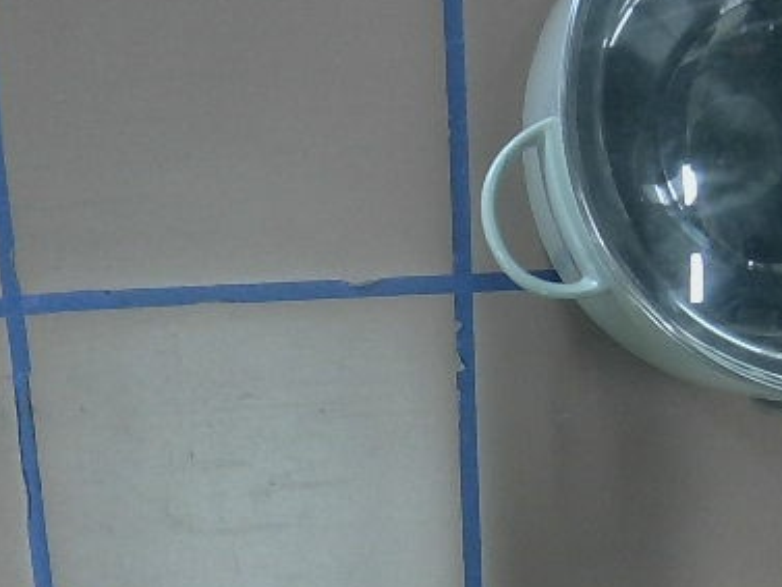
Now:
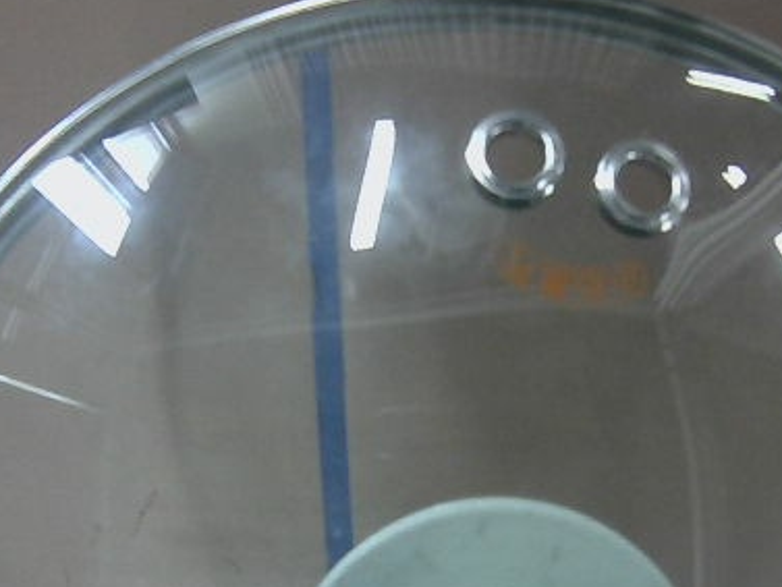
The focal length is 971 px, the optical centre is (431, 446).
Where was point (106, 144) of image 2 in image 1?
out of view
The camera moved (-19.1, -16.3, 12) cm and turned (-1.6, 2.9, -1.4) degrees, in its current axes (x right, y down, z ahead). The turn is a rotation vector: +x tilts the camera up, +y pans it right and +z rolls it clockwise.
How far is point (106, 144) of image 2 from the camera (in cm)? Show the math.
Same point in image 1: out of view, so can't triangulate
Estimated depth: about 19.0 cm
